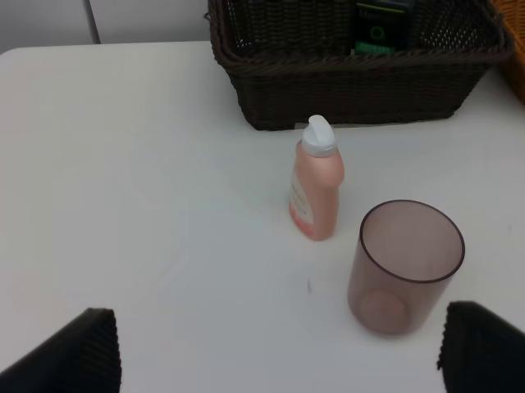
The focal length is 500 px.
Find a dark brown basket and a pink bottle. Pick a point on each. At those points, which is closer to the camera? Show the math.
Dark brown basket: at (353, 82), depth ≈ 50.0 cm
Pink bottle: at (316, 192), depth ≈ 41.9 cm
Depths: 41.9 < 50.0
Closer to the camera: pink bottle
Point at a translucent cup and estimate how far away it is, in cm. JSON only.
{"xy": [404, 265], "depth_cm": 40.5}
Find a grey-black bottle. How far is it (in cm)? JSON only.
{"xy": [381, 28], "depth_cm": 52.7}
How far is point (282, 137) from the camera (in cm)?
55.4
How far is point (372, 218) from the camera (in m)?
0.369
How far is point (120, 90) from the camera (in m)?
0.604
